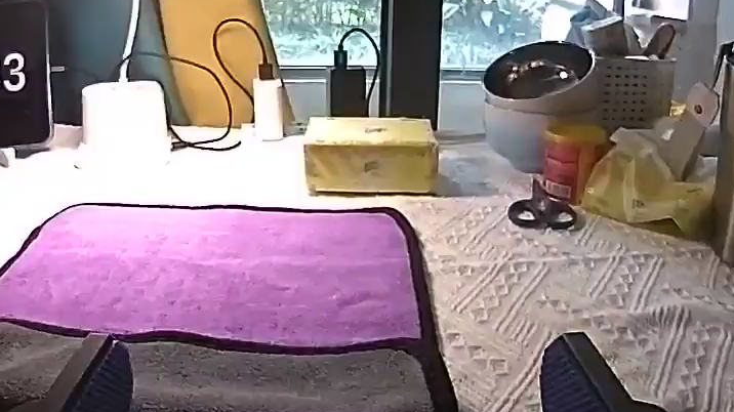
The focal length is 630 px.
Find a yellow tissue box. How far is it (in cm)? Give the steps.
Pixel: (358, 156)
Edges: (303, 155), (437, 155)
Apparent size = 437 - 303 = 134 px
Physical size ≈ 11.8 cm
Depth = focal length * physical size / apparent size = 630 * 11.8 / 134 = 55.5 cm
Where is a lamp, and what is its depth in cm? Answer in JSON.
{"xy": [119, 114], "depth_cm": 65.0}
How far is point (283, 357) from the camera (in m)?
0.325
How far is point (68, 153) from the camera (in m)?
0.669
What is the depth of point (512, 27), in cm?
266.5
